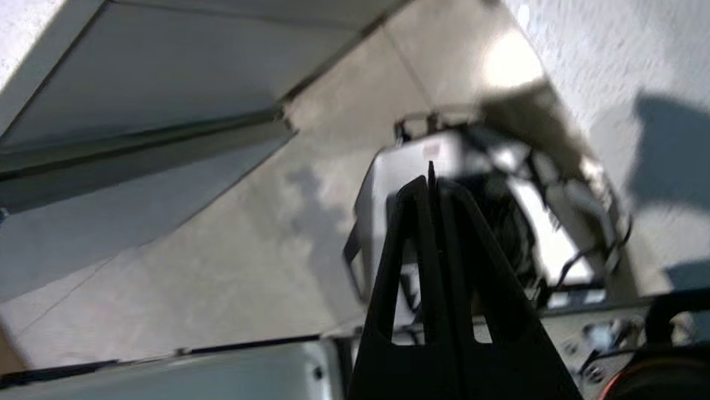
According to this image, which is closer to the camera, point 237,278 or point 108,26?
point 108,26

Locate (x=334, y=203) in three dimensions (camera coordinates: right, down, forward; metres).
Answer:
(-0.054, 0.009, 1.352)

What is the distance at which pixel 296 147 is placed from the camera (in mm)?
1366

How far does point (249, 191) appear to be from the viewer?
1.489m

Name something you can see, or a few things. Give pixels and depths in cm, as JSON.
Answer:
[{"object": "floor", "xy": [220, 262], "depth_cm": 162.0}]

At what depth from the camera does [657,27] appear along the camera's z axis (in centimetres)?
29.3

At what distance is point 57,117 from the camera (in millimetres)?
706

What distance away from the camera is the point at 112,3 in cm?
51.7

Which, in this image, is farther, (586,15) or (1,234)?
(1,234)

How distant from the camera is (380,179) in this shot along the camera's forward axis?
1.035 m

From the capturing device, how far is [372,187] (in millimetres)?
1049

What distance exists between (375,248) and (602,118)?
0.777m

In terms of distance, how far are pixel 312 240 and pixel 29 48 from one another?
3.146 feet

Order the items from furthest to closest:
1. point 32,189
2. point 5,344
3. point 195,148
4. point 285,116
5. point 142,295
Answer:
point 5,344, point 142,295, point 285,116, point 195,148, point 32,189

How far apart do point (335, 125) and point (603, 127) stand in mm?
996

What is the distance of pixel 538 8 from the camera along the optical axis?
319mm

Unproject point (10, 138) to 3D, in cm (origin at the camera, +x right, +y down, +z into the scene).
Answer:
(-47.6, -8.5, 70.2)

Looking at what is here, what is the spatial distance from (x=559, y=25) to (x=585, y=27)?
17 mm
